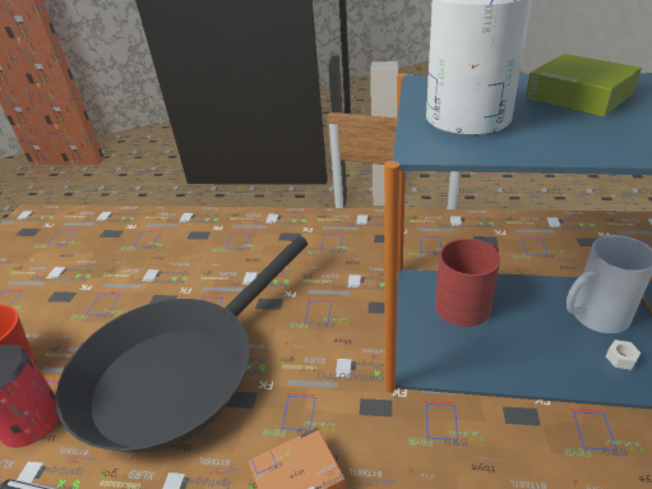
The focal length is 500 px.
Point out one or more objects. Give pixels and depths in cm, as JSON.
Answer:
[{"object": "mug", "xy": [611, 285], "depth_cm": 62.7}, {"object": "box", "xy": [583, 83], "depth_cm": 48.5}, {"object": "can", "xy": [9, 395], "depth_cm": 56.5}]

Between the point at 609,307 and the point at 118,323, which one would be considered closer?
the point at 609,307

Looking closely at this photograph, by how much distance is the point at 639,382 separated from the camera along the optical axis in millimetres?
607

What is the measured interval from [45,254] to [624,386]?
96.0cm

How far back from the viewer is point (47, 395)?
2.022 ft

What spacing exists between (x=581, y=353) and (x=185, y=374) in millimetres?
532

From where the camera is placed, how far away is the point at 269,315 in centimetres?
75.9

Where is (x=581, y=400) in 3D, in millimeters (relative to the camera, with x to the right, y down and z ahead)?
(311, 190, 594)

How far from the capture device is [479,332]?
2.270ft

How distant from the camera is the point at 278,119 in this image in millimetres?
2636

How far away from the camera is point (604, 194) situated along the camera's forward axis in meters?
2.563

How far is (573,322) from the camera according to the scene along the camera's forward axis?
27.29 inches

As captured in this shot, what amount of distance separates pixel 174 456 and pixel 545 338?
19.80 inches

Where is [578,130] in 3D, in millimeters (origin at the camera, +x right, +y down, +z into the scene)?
(241, -108, 467)

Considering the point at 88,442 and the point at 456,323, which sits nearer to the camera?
the point at 88,442

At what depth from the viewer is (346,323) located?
73.4 centimetres

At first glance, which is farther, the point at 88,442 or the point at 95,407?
the point at 95,407

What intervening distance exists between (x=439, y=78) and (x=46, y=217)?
0.897 metres
